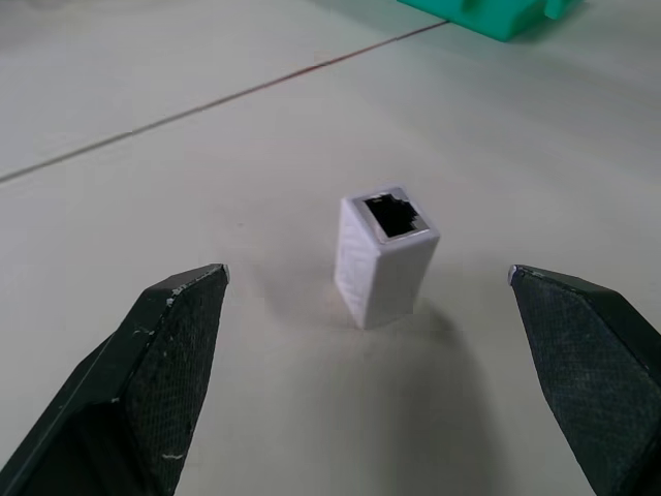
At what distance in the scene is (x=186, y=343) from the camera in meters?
0.074

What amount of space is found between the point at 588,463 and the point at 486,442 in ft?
0.119

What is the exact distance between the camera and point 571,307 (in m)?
0.077

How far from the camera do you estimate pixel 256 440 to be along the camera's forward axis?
93mm

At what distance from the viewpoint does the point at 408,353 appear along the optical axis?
4.81 inches

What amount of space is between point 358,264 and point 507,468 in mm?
63

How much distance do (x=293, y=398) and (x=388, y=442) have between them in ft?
0.089

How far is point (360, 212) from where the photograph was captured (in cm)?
10.6

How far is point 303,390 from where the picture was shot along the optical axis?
11.0 cm

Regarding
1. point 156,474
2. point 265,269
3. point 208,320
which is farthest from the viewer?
point 265,269

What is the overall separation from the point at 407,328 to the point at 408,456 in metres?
0.038

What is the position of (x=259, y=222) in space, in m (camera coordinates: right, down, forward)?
(-0.026, -0.010, 0.152)

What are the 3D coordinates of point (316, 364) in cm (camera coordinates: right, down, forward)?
(-0.4, 3.3, 11.7)

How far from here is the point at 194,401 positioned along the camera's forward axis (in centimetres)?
7.7

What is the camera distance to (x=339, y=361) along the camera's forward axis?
0.389 feet

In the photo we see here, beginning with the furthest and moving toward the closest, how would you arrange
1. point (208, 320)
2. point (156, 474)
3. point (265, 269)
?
point (265, 269) > point (208, 320) > point (156, 474)

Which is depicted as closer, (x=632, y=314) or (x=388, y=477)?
(x=632, y=314)

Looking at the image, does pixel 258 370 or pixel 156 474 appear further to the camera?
pixel 258 370

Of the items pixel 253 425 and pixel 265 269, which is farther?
pixel 265 269

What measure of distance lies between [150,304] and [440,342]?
8.7 cm

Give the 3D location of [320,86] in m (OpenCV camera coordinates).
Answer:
(-0.005, -0.088, 0.219)

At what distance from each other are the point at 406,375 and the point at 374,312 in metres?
0.020

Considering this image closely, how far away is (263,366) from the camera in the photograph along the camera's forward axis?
4.47 inches
